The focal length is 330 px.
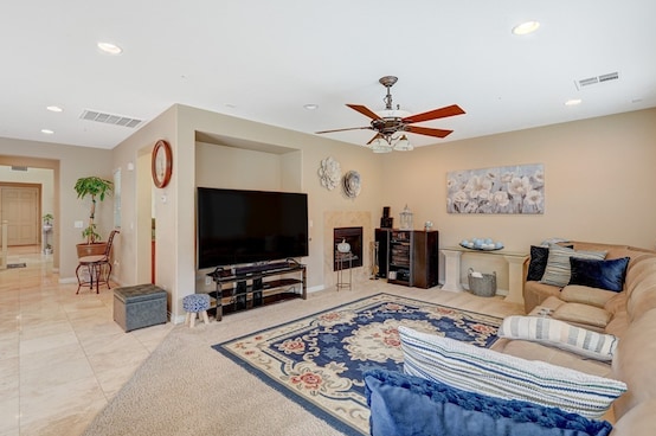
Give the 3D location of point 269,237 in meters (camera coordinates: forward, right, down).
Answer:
(4.82, -0.85, 0.28)

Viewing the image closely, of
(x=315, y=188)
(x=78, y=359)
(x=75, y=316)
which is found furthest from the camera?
(x=315, y=188)

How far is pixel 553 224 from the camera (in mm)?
5001

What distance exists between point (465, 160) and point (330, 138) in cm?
238

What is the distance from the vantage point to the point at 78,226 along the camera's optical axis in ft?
21.0

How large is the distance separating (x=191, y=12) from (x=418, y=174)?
16.8 ft

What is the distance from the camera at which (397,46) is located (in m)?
2.61

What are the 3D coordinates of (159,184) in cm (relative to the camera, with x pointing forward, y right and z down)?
(432, -220, -44)

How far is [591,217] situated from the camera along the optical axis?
469 centimetres

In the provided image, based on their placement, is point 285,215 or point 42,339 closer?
point 42,339

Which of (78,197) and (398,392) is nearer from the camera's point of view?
(398,392)

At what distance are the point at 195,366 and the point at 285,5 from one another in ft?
9.39

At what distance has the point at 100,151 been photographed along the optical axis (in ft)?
21.4

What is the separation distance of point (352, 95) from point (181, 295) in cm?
307

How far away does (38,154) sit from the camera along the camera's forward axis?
590 cm

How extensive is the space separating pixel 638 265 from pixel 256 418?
347 centimetres

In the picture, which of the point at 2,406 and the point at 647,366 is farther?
the point at 2,406

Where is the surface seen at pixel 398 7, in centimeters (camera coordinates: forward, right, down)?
(212, 45, -134)

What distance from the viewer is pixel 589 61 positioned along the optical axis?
2.88 meters

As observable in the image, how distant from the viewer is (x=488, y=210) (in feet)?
18.4

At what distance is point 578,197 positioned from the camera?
15.7 feet

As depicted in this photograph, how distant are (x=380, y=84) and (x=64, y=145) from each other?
609 cm

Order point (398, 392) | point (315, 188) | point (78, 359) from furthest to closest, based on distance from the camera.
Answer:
point (315, 188), point (78, 359), point (398, 392)
